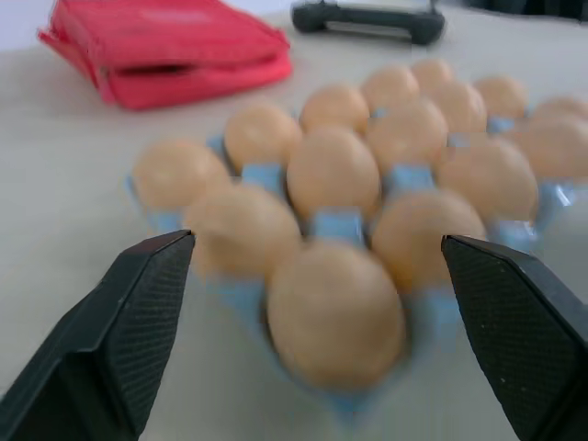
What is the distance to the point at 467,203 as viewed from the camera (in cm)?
12.8

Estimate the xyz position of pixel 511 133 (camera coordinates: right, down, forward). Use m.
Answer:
(0.110, -0.045, 0.181)

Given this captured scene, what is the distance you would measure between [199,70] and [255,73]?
5.7 cm

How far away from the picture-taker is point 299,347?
0.093 metres

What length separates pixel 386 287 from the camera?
3.93 inches

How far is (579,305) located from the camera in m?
0.062

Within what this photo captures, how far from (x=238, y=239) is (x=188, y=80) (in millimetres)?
246

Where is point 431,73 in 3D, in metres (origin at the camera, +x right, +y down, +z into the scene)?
(0.087, -0.094, 0.229)

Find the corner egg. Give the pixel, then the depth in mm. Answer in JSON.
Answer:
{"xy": [336, 311], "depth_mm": 92}

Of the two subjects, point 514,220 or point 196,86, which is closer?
point 514,220

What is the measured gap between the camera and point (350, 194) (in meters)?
0.141

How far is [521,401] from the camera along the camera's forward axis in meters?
0.067

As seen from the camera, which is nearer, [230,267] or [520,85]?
[230,267]

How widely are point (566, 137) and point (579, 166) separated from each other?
16 millimetres

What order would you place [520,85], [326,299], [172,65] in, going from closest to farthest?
[326,299] < [520,85] < [172,65]

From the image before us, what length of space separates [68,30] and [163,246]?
1.158ft

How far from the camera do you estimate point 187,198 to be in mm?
146

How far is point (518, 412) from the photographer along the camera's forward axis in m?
0.067
